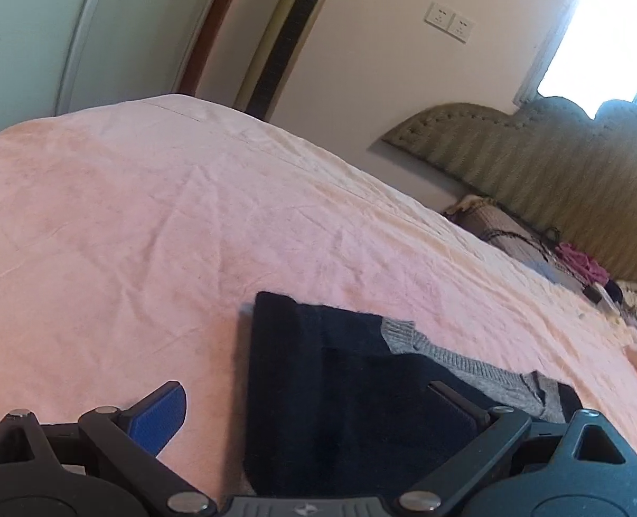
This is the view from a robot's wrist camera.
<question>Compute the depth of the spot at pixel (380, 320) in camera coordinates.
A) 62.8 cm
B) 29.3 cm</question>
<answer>B</answer>
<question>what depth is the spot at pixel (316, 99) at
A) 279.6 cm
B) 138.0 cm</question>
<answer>B</answer>
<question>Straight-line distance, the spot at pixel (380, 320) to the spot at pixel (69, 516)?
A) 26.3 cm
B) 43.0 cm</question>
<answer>A</answer>
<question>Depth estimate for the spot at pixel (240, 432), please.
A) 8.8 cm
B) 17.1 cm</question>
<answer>B</answer>
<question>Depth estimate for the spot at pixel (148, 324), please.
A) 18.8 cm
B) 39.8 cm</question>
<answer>A</answer>
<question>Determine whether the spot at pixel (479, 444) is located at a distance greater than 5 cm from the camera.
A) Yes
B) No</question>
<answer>A</answer>
